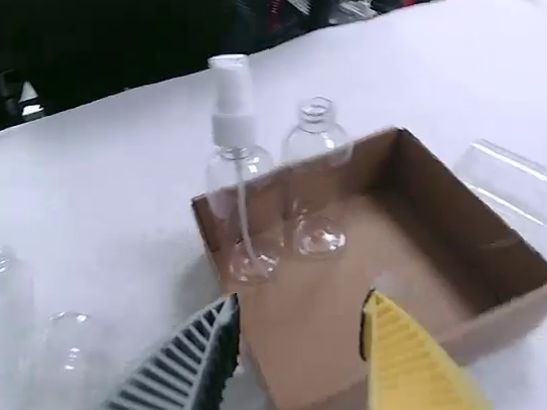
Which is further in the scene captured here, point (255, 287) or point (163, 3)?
point (163, 3)

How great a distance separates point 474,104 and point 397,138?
148mm

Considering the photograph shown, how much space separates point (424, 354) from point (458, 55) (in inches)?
17.70

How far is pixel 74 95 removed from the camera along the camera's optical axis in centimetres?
64.1

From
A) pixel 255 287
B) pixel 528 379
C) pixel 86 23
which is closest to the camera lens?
pixel 528 379

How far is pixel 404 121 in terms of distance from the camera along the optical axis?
414 mm

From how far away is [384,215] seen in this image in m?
0.335

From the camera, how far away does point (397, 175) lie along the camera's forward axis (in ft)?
1.099

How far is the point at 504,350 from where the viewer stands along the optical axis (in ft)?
0.862

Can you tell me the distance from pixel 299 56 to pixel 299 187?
0.892 feet

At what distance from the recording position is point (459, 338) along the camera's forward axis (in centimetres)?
22.6

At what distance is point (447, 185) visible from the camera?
0.294 m

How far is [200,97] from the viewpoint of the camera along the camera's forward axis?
18.60 inches

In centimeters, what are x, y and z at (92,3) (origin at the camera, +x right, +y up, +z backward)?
(-21.7, 24.1, -55.0)

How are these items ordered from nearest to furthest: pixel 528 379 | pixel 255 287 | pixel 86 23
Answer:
pixel 528 379
pixel 255 287
pixel 86 23

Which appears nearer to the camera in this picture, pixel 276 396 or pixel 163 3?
pixel 276 396

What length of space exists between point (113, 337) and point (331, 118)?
0.193 m

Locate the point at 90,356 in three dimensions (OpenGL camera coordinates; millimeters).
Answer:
(-114, -94, -281)

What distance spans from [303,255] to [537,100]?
273 millimetres

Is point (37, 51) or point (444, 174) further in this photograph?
point (37, 51)

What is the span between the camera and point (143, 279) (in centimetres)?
31.8

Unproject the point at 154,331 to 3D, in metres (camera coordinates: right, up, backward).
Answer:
(-0.076, -0.081, -0.289)

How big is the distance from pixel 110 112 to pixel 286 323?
0.307 meters
